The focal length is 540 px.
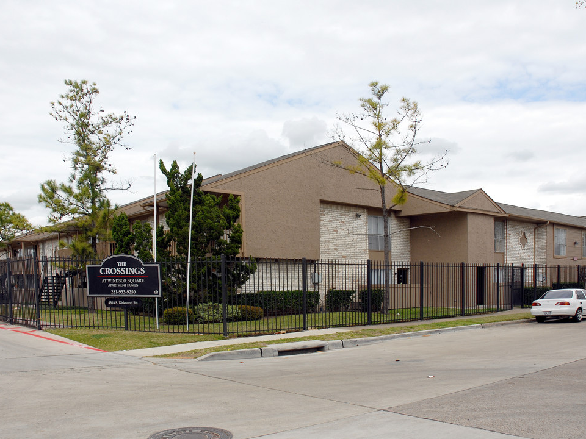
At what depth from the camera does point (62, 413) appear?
725cm

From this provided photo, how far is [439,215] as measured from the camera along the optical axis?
2913cm

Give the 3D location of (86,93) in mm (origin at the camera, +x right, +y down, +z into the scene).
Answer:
(-9480, -5784, 24830)

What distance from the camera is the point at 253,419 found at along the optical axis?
684 cm

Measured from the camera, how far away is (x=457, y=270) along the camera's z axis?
2777 cm

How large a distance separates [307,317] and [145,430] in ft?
39.6

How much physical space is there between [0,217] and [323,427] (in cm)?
4270

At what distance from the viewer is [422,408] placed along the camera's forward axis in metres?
7.19

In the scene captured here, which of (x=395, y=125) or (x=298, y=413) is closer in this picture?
(x=298, y=413)

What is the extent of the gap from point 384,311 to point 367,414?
574 inches

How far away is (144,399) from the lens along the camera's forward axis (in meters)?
8.02

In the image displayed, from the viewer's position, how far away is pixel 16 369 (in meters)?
10.6

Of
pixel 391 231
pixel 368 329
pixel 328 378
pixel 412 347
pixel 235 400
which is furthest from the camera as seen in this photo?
pixel 391 231

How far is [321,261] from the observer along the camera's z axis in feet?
84.0

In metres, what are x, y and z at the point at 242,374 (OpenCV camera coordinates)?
(-0.97, 2.97, 10.36)

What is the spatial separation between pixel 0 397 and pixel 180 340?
6.17m

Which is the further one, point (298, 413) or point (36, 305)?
point (36, 305)

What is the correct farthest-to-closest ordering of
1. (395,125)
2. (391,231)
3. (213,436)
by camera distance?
1. (391,231)
2. (395,125)
3. (213,436)

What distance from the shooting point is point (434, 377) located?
953 cm

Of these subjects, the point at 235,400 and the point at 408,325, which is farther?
the point at 408,325

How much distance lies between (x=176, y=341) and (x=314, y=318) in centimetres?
576

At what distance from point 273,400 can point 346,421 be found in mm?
1603

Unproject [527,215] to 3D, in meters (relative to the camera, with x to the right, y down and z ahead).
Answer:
(14.82, -0.25, 34.02)
